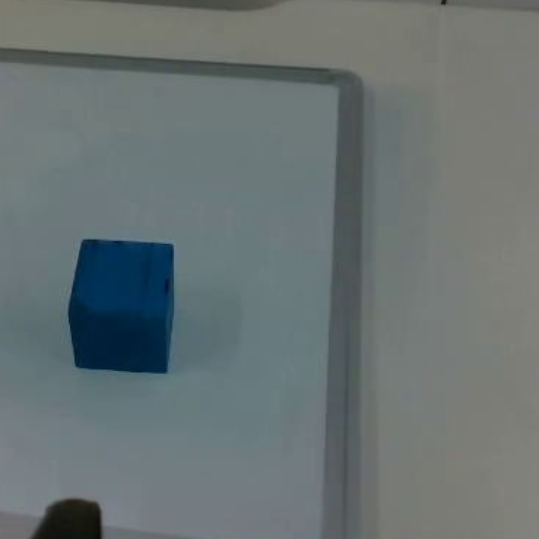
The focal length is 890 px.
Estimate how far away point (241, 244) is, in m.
0.527
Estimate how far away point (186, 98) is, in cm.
62.1
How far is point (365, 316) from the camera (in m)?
0.493
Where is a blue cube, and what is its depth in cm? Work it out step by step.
Position in the image: (120, 311)
Opposite edges: (118, 369), (124, 241)
Apparent size = sqrt((124 - 118)^2 + (369 - 241)^2) = 128 px
True size: about 6.6 cm
Distance from the camera = focal length * true size / apparent size = 890 * 6.6 / 128 = 45.9 cm
